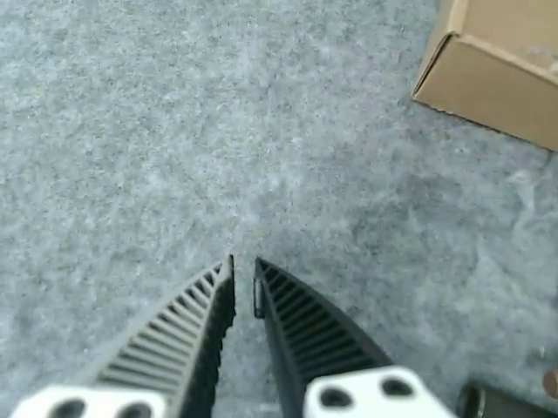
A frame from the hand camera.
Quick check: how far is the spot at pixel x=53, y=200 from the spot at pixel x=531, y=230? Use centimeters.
20.2 cm
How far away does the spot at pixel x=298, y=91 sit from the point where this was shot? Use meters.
0.189 m
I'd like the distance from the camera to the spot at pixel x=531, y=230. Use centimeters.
16.6 cm
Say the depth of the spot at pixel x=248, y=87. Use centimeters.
19.0 cm
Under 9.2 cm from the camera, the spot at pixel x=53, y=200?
no
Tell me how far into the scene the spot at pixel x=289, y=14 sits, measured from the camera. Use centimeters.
20.8 cm
